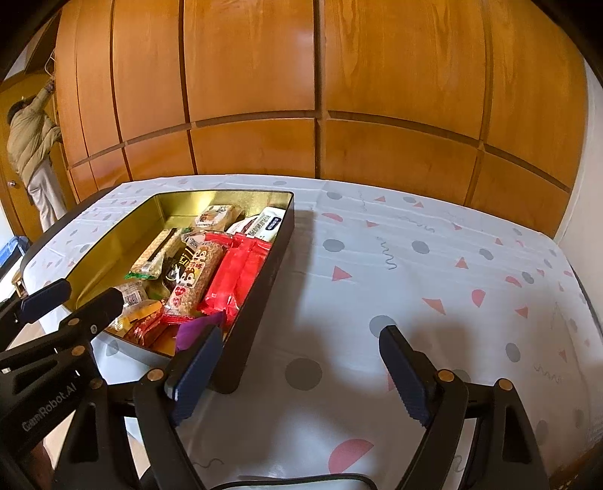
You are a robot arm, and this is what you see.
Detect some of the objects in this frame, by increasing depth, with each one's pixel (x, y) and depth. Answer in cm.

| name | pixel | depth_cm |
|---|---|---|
| clear plastic snack packet | [133, 293] | 19.8 |
| clear plastic snack packet | [182, 304] | 19.8 |
| red snack packet | [233, 279] | 23.3 |
| black snack packet | [176, 269] | 24.0 |
| clear plastic snack packet | [149, 265] | 24.6 |
| white snack packet | [265, 227] | 31.7 |
| white snack packet | [242, 226] | 32.3 |
| clear plastic snack packet | [218, 218] | 33.7 |

